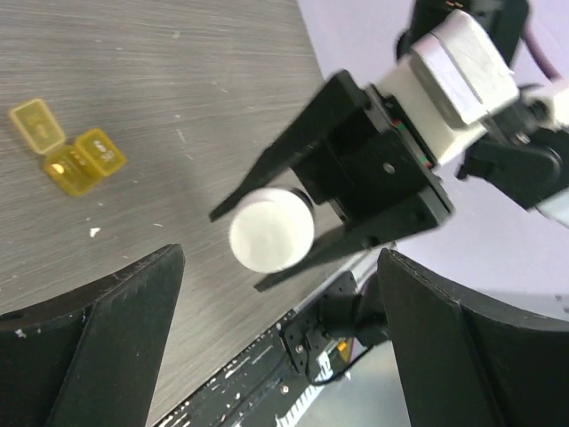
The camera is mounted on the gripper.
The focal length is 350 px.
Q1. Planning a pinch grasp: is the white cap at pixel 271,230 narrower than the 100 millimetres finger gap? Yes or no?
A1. Yes

